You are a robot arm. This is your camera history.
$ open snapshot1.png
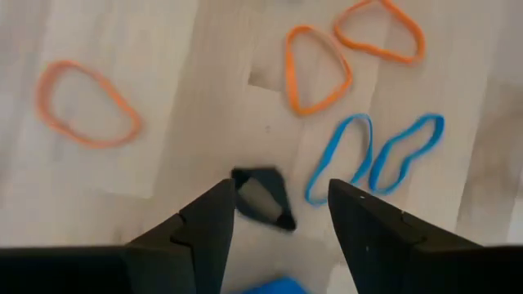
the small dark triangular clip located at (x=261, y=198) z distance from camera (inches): 7.5
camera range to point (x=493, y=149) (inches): 8.5
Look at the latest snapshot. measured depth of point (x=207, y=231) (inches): 2.6
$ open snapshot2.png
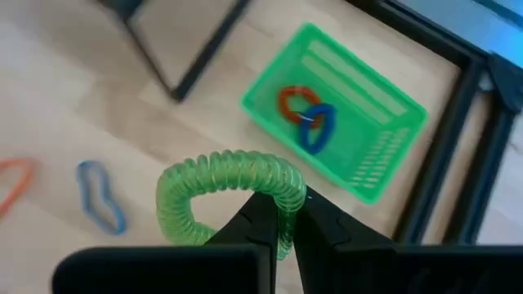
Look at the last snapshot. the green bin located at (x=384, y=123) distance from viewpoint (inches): 11.8
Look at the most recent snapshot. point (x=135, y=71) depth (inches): 11.4
